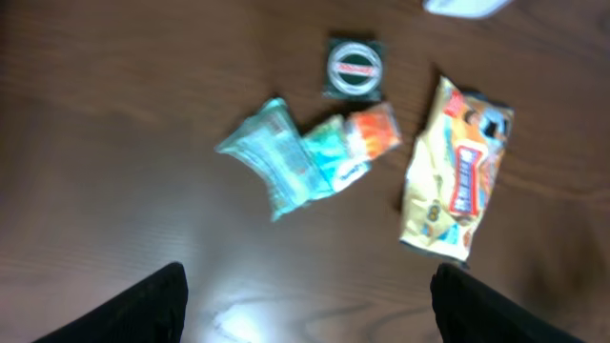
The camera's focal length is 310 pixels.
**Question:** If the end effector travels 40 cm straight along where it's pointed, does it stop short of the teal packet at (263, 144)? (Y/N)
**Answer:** N

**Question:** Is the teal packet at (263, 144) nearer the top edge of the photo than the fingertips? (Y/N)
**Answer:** Y

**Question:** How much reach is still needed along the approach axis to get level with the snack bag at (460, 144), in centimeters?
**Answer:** around 27.3 cm

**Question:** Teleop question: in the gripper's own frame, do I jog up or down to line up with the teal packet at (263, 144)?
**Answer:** down

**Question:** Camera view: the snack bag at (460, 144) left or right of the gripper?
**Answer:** right

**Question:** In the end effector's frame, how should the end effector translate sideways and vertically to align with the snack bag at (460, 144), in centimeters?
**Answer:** right: 18.2 cm / down: 5.9 cm

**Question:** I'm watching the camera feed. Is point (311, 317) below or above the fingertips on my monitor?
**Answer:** below

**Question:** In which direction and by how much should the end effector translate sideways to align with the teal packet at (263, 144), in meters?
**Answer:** left: 0.045 m

